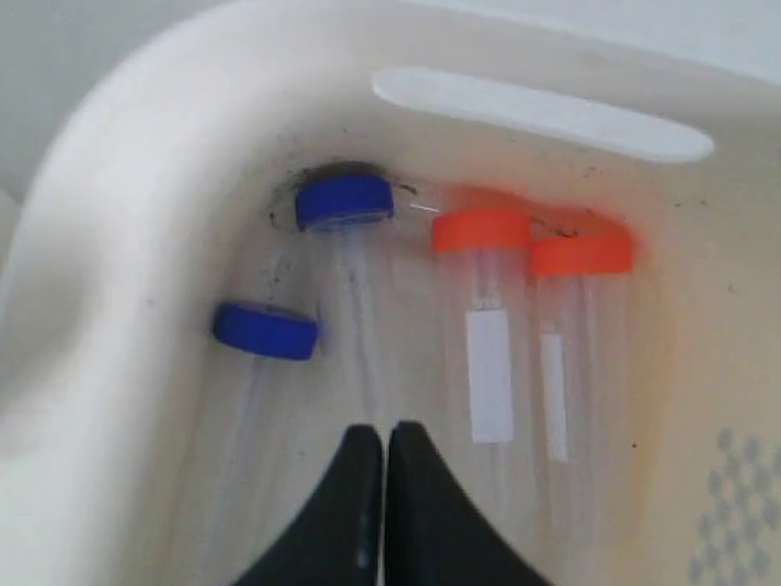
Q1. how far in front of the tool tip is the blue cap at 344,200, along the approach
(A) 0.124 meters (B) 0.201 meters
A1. (A) 0.124 meters

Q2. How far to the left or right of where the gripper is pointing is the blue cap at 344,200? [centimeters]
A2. 1.4 centimeters to the left

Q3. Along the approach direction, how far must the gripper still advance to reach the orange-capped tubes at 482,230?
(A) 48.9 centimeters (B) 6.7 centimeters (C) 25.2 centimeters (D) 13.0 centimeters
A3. (D) 13.0 centimeters

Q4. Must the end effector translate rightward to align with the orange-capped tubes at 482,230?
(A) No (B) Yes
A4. (B) Yes

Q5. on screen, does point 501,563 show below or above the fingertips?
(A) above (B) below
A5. (B) below

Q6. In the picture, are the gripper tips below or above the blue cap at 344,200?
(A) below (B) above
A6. (A) below

